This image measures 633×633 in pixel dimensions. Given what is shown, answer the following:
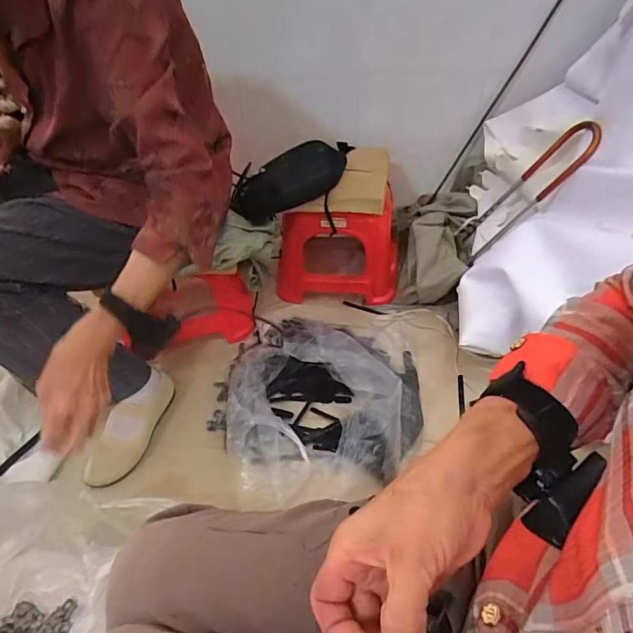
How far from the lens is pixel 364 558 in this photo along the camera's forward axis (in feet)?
0.802

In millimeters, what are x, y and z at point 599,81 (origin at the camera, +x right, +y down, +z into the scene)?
(650, -540, 1043)

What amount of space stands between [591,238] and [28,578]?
1069 mm

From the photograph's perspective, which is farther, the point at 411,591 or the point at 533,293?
the point at 533,293

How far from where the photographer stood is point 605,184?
901mm

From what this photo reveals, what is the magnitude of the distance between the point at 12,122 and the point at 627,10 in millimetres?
1271

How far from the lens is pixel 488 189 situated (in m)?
1.211

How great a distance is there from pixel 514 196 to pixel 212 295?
2.611 ft

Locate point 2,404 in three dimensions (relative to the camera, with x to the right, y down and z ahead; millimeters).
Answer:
(-609, 170, 882)

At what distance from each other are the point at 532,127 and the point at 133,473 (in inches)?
46.97

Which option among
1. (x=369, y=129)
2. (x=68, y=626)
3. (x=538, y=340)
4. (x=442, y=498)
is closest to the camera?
(x=442, y=498)

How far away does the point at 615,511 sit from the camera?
0.201 meters

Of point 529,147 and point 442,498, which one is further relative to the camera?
point 529,147

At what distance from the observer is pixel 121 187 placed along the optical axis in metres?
0.719

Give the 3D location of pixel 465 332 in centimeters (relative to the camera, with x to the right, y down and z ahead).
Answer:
(31.4, 3.3, 95.6)

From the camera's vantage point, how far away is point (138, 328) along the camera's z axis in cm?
57.6

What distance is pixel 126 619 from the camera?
30.9cm

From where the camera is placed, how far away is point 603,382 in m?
0.299

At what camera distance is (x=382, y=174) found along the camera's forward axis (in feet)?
3.511

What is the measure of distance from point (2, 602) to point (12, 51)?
0.707 metres

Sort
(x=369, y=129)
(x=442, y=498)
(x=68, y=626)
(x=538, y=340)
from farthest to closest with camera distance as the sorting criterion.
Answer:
(x=369, y=129), (x=68, y=626), (x=538, y=340), (x=442, y=498)

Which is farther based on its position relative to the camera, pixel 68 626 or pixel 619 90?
pixel 619 90

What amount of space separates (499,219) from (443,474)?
3.470ft
